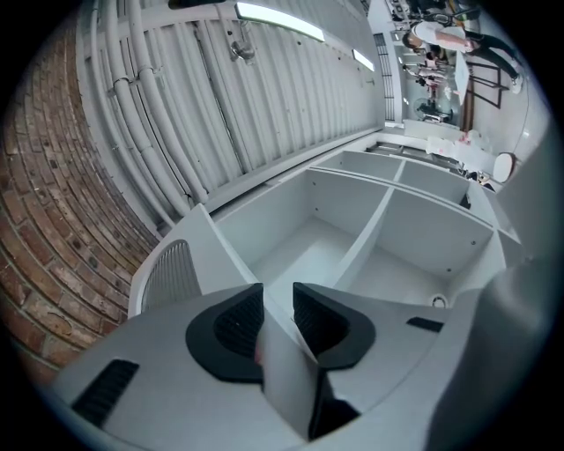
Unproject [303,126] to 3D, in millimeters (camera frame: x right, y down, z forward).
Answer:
(311, -1343, 1607)

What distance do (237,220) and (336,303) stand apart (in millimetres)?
369

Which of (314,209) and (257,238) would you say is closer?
(257,238)

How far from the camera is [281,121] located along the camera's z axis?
1378 millimetres

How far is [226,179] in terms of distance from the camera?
1283 millimetres

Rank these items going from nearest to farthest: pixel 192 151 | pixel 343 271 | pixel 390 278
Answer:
pixel 343 271, pixel 390 278, pixel 192 151

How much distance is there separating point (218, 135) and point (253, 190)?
639 mm

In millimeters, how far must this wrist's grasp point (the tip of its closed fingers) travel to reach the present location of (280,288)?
346

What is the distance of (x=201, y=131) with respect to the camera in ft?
3.074

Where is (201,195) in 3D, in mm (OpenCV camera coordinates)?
(-540, -178, 809)

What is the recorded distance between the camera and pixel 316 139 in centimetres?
185.8

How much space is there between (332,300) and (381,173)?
67.4 centimetres

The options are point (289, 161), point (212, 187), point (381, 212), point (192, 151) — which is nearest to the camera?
point (381, 212)

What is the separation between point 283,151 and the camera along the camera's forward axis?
5.173ft

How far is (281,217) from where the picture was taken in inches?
20.03

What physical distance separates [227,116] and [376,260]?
1.533 m

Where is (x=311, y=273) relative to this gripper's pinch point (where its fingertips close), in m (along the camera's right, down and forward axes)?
(0.096, 0.123, 0.322)

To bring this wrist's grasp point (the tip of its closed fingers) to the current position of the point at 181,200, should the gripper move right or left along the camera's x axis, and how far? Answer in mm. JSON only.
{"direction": "left", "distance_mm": 654}

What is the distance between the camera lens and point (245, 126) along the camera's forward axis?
3.795 feet

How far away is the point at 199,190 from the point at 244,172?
2.338 ft

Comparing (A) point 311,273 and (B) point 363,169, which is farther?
(B) point 363,169

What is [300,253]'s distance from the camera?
0.504 meters

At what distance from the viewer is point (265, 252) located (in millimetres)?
519

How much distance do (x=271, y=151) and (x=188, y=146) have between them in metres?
0.916

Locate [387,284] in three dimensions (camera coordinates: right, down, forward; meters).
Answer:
(0.323, 0.189, 0.320)

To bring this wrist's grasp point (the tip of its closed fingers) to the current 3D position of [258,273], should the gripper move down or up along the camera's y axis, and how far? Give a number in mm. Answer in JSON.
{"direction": "down", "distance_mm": 137}
